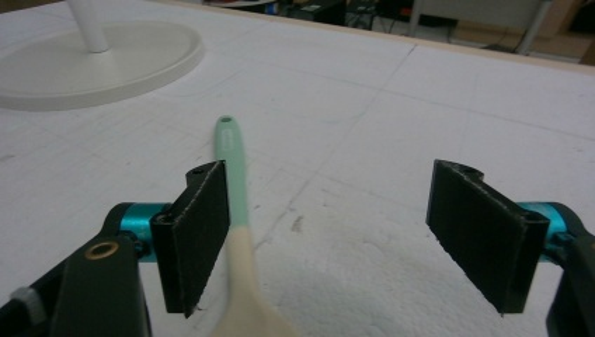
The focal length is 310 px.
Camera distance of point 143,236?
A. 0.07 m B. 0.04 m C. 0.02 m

A

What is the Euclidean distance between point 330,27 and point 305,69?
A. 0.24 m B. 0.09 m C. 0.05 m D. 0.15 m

D

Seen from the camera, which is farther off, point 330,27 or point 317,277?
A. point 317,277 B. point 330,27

B

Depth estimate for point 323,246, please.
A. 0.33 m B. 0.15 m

B

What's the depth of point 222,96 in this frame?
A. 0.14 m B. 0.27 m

B

